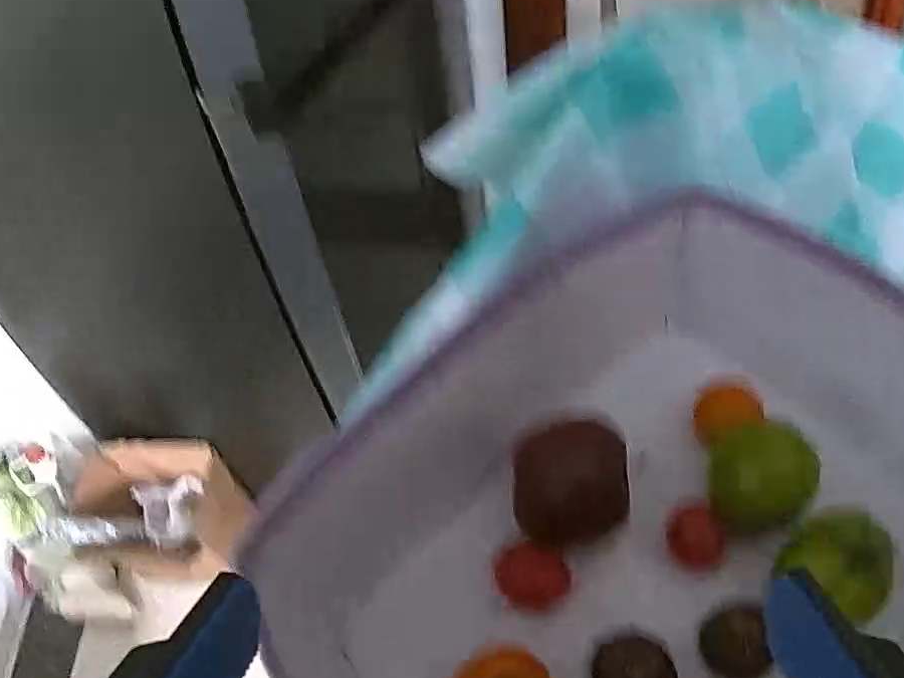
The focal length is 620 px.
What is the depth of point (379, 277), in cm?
74.3
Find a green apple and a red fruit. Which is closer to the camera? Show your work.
Green apple: at (844, 548), depth ≈ 25.9 cm
Red fruit: at (530, 576), depth ≈ 29.4 cm
Depths: 25.9 < 29.4
Closer to the camera: green apple
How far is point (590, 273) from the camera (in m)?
0.309
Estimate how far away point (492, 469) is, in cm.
34.3
